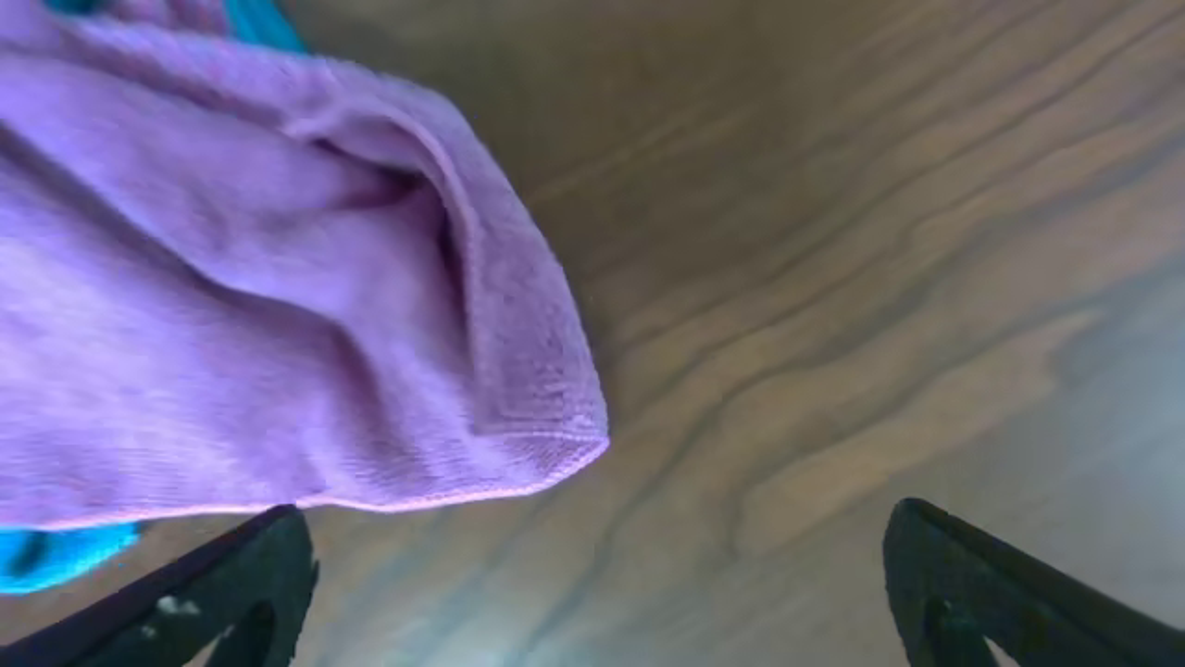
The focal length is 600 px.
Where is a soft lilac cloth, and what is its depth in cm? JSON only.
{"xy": [293, 336], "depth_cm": 17.9}
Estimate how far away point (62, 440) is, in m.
0.170
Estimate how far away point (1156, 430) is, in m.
0.177
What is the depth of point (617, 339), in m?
0.187
